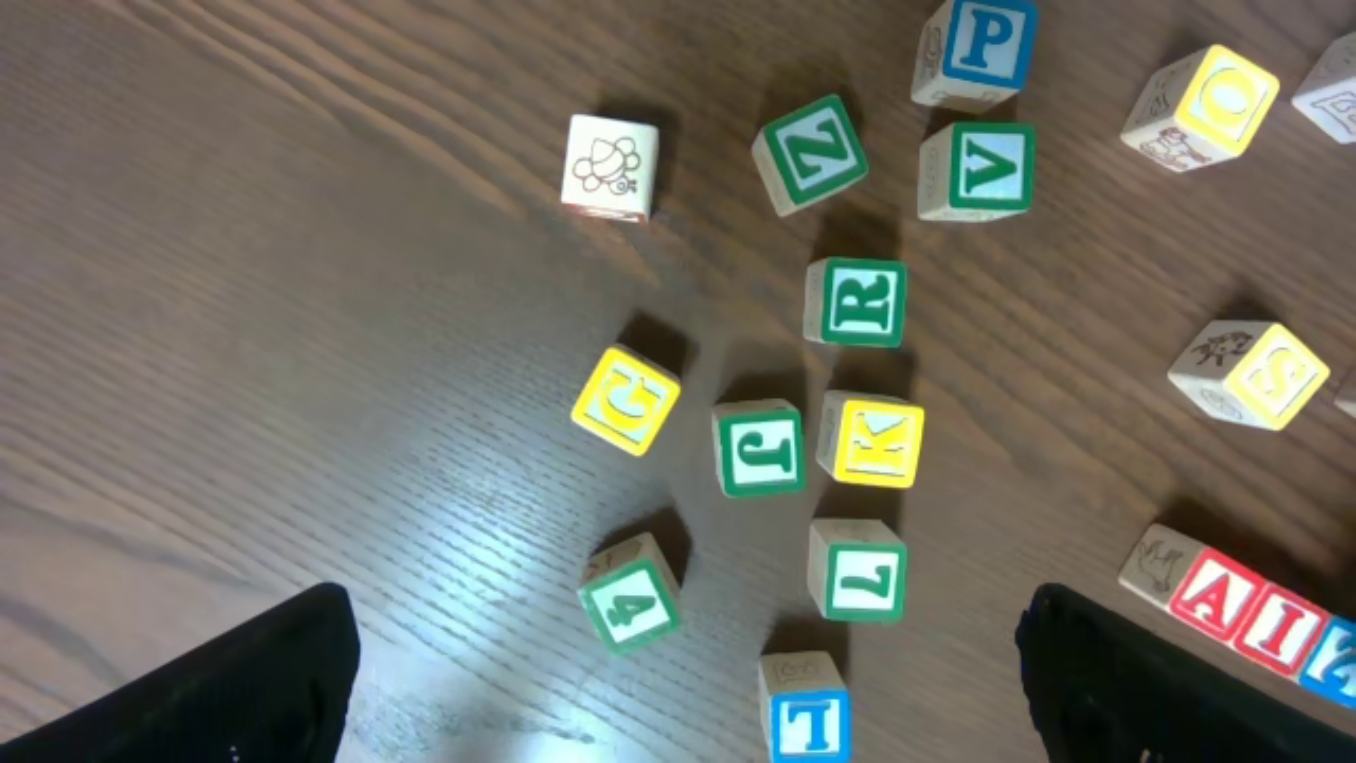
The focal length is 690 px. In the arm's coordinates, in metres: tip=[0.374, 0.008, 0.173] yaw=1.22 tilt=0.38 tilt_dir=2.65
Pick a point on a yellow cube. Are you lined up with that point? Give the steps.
Yellow cube: pixel (628, 395)
Spot straight below the gripper: (656, 443)
Gap right in the picture ≈ -0.010 m
Gap up in the picture ≈ 0.016 m
Picture right, in the arm's axes = (cos(yaw), sin(yaw)) = (cos(1.22), sin(1.22)) = (0.344, 0.939)
Picture up, in the arm's axes = (-sin(yaw), cos(yaw)) = (-0.939, 0.344)
Move = gap right × picture right + gap up × picture up = -0.010 × (0.344, 0.939) + 0.016 × (-0.939, 0.344) = (-0.018, -0.004) m
New position = tip + move = (0.374, 0.008) + (-0.018, -0.004) = (0.356, 0.004) m
Distance to move = √((-0.018)² + (-0.004)²) = 0.018 m
Lined up (within 0.02 m)? 0.018 < 0.02, so yes
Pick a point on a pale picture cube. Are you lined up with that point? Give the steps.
Pale picture cube: pixel (1251, 374)
Spot straight below the gripper: (656, 443)
Gap right in the picture ≈ 0.218 m
Gap up in the picture ≈ 0.028 m
Picture right, in the arm's axes = (cos(yaw), sin(yaw)) = (cos(1.22), sin(1.22)) = (0.344, 0.939)
Picture up, in the arm's axes = (-sin(yaw), cos(yaw)) = (-0.939, 0.344)
Move = gap right × picture right + gap up × picture up = 0.218 × (0.344, 0.939) + 0.028 × (-0.939, 0.344) = (0.049, 0.214) m
New position = tip + move = (0.374, 0.008) + (0.049, 0.214) = (0.423, 0.222) m
Distance to move = √(0.049² + 0.214²) = 0.220 m
Lined up (within 0.02 m)? 0.220 ≥ 0.02, so no
